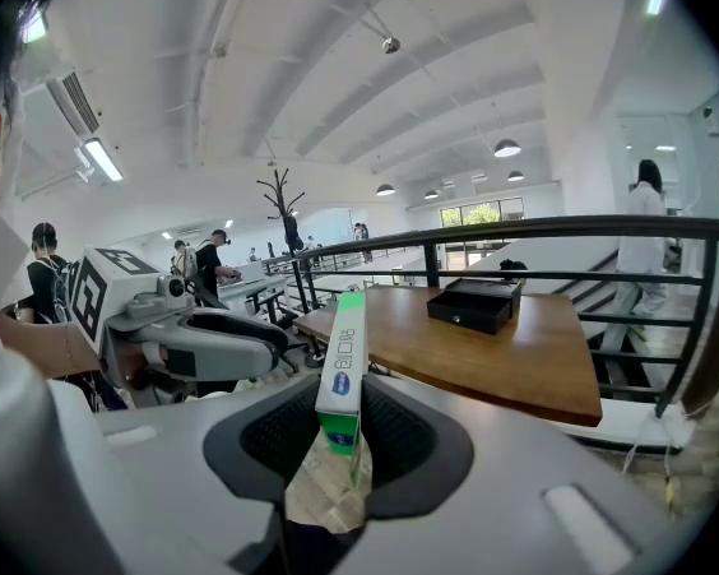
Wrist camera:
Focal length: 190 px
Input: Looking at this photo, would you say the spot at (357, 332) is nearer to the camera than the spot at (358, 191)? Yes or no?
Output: yes
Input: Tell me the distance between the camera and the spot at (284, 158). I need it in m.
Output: 4.17 m.
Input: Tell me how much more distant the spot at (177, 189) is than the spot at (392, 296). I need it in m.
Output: It's 1.92 m farther away.
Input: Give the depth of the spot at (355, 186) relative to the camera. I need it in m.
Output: Its depth is about 5.50 m.
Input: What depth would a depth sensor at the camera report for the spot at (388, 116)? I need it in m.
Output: I'd estimate 3.41 m.
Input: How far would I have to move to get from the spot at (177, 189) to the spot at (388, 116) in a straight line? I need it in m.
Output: About 4.89 m, straight-line.
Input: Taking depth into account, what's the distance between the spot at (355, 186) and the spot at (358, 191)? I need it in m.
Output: I get 0.20 m.
